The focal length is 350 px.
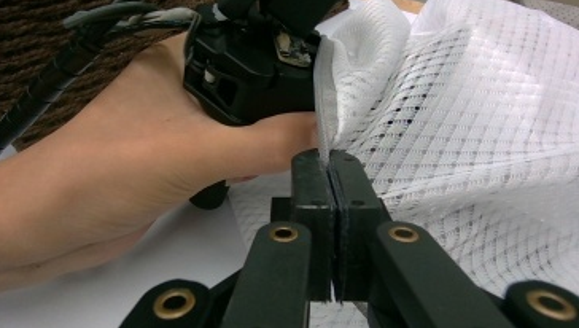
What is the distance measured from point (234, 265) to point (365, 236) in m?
0.127

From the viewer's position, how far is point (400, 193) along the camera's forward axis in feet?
0.463

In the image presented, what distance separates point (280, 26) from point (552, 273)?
17.6 centimetres

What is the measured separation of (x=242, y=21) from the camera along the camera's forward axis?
0.135 metres

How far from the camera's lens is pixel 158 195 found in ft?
0.451

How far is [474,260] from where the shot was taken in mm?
165

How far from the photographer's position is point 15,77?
0.214 metres

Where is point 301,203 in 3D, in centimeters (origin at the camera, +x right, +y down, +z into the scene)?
(0.3, 0.9, 8.0)

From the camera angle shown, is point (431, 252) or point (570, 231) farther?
point (570, 231)

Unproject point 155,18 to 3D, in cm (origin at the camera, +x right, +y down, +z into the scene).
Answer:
(-5.2, -5.7, 13.3)

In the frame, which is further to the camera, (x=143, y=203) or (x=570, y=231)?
(x=570, y=231)

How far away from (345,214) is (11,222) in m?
0.126

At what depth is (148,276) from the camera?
0.613 feet

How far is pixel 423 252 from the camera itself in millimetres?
64

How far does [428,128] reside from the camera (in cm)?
15.7

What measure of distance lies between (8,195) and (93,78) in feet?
0.466

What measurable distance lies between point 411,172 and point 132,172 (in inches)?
4.47

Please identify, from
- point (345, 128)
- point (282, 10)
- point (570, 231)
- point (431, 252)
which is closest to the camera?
point (431, 252)

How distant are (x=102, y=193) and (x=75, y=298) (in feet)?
0.280

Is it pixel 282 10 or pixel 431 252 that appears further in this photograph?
pixel 282 10

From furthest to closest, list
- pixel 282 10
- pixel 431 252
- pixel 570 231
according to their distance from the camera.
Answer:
1. pixel 570 231
2. pixel 282 10
3. pixel 431 252

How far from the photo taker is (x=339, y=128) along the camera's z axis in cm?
14.4

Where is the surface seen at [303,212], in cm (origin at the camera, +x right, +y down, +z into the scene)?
(0.3, 1.1, 7.8)
